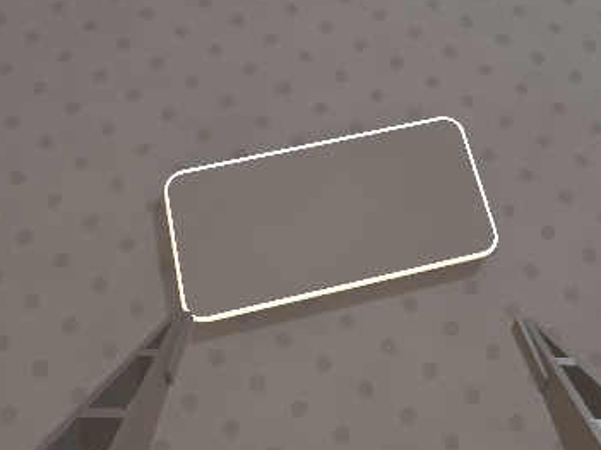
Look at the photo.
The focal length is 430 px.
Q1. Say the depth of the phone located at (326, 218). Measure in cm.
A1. Approximately 20.0 centimeters

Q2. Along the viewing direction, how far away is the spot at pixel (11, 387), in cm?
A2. Approximately 19.7 centimeters

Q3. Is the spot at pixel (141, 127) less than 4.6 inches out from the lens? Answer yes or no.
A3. No

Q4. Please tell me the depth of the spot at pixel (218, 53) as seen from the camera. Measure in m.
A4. Approximately 0.228 meters

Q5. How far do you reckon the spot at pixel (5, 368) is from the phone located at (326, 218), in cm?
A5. Approximately 15.5 centimeters

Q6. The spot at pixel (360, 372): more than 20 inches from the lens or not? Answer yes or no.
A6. No

